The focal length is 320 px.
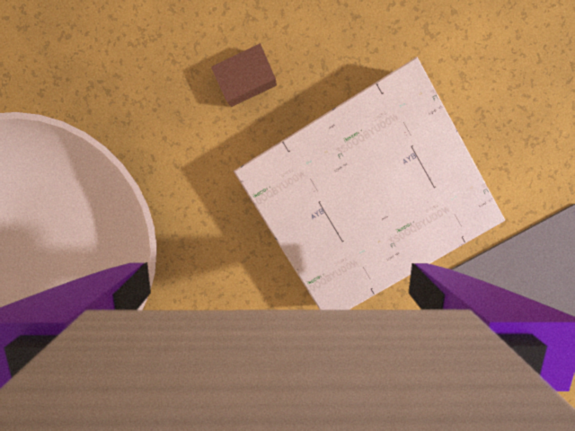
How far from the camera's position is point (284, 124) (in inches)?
7.29

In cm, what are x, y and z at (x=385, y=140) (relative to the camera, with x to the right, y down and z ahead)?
(5.0, -3.8, 16.1)

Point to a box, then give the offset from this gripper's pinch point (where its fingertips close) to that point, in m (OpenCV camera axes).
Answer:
(371, 190), offset (0.046, -0.039, 0.032)

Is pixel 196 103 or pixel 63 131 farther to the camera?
pixel 196 103

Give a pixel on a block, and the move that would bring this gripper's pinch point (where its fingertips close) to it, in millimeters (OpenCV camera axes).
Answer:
(244, 75), offset (-20, -100, 37)

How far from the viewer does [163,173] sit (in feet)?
0.62

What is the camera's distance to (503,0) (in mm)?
176

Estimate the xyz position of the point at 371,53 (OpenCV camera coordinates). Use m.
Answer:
(0.048, -0.092, 0.180)

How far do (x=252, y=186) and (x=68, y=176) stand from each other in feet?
0.37

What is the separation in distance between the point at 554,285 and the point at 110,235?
0.27m

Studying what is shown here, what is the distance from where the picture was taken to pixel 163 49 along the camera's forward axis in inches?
7.13

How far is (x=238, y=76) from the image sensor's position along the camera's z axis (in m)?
0.17

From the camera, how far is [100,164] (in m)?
0.17

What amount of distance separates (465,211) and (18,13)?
0.27 meters

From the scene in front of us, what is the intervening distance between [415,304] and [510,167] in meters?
0.10

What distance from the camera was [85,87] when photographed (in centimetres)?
18.4

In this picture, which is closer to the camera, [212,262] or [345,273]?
[345,273]

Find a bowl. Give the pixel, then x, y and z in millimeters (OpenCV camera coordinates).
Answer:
[65,207], at (-131, -5, 188)

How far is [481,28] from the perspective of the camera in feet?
0.58

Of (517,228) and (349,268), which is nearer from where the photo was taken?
(349,268)
